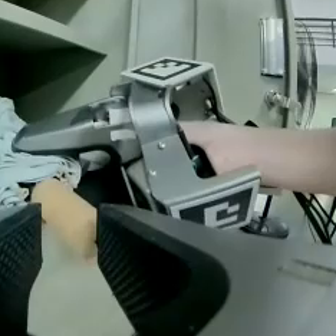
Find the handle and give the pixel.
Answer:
(62, 204)

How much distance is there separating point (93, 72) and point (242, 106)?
24.4 centimetres

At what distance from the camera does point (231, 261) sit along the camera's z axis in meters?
0.061

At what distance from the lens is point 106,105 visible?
0.564ft

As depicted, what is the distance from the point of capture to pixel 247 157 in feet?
0.571

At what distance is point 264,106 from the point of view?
0.336 meters

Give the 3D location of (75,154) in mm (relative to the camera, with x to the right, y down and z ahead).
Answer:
(-72, -9, 166)

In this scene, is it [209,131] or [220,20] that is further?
[220,20]

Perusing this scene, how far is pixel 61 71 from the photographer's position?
35.6 cm

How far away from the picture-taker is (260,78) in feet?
1.081

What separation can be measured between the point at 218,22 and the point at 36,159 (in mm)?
312

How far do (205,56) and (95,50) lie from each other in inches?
6.73

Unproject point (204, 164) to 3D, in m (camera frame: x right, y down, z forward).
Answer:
(0.026, -0.002, 0.170)

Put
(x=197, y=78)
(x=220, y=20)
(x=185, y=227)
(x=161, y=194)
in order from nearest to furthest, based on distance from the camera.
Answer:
(x=185, y=227)
(x=161, y=194)
(x=197, y=78)
(x=220, y=20)

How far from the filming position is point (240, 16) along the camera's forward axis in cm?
30.6

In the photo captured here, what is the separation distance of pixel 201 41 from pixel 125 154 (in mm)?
229

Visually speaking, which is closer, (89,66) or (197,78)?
(197,78)

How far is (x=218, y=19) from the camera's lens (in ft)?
0.959
